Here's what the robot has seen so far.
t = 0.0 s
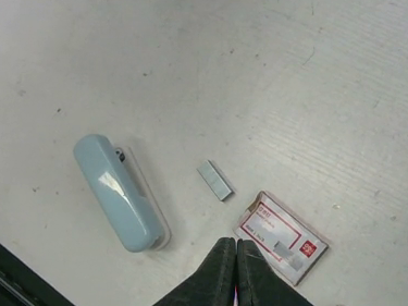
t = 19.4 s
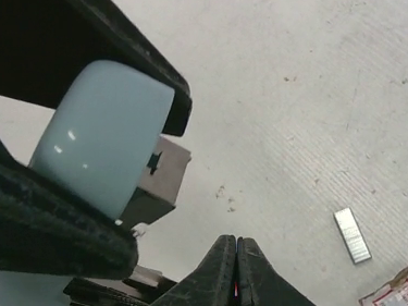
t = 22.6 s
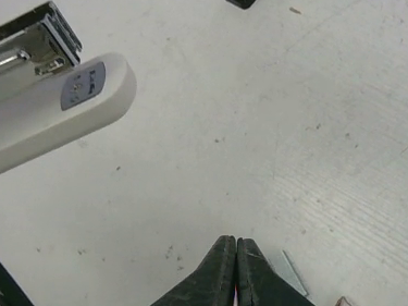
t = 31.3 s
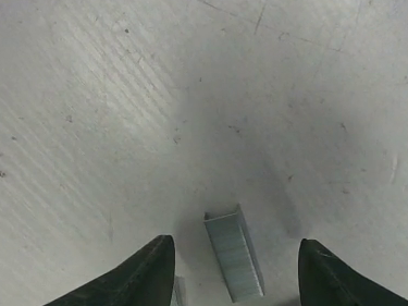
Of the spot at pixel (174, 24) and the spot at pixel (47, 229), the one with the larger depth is the spot at pixel (47, 229).
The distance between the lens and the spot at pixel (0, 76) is 14.5cm.
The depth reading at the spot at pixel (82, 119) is 14.7cm.
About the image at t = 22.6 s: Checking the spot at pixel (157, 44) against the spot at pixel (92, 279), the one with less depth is the spot at pixel (92, 279).
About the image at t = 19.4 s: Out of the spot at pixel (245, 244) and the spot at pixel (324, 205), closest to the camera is the spot at pixel (245, 244).
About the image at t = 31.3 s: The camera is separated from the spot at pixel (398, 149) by 13.8cm.
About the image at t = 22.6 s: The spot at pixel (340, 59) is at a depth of 34.0cm.
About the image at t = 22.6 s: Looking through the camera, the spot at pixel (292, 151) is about 32.8cm away.
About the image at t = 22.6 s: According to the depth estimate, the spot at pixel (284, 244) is 30.5cm from the camera.
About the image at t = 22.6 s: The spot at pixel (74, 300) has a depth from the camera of 36.6cm.
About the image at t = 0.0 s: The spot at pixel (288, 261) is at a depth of 31.2cm.
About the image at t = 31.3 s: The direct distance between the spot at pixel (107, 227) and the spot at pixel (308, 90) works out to 8.6cm.
